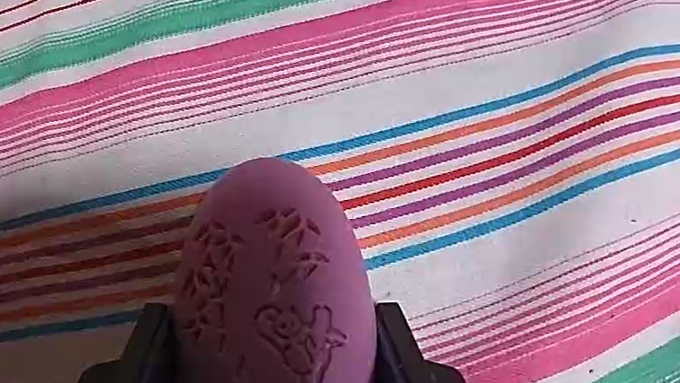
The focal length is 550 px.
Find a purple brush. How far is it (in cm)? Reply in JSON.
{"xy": [274, 319], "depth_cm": 9.4}
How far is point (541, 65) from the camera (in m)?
0.14
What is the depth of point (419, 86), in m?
0.14
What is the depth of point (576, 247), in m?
0.12
